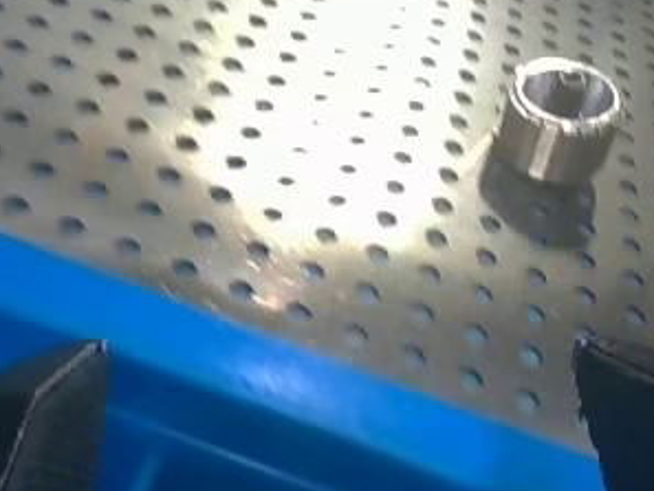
Prompt: How far does pixel (595, 100) lie from the point of view of this shot?
[A] 10.8 cm
[B] 29.2 cm
[C] 17.7 cm
Response: B

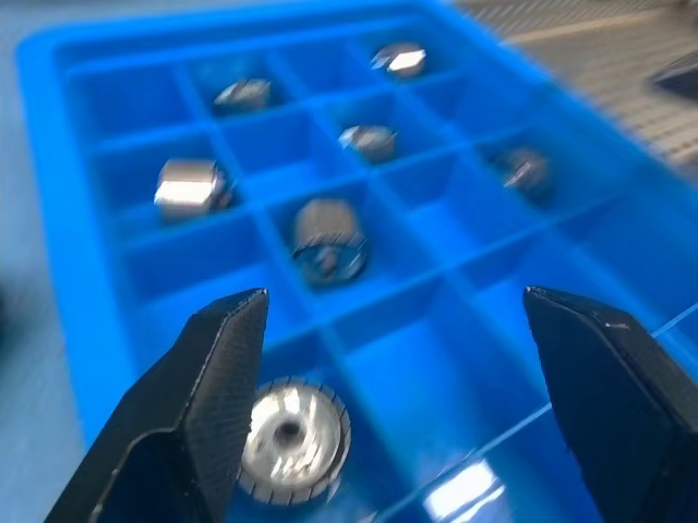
Prompt: How far does pixel (238, 211) lie from the point of view of this shot?
[A] 29.1 cm
[B] 16.4 cm
[C] 5.3 cm
[D] 9.3 cm
Response: B

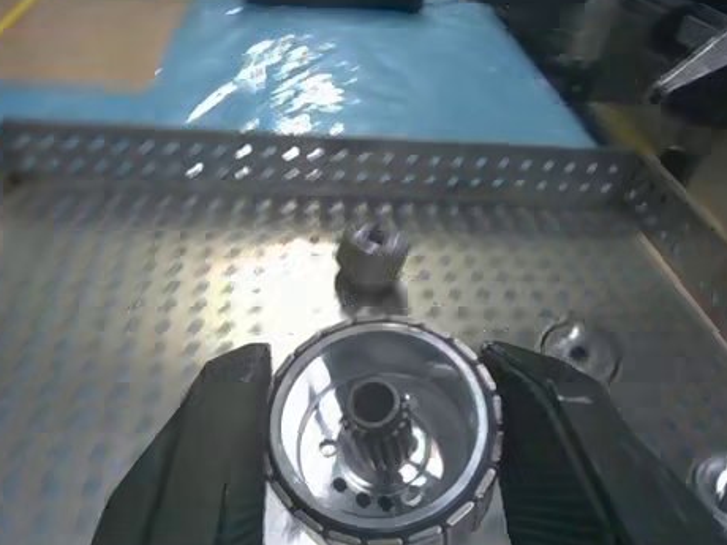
Prompt: How far does the metal roller seen at (381, 435) lie from the point of view of this shot?
[A] 5.4 cm
[B] 8.9 cm
Response: B

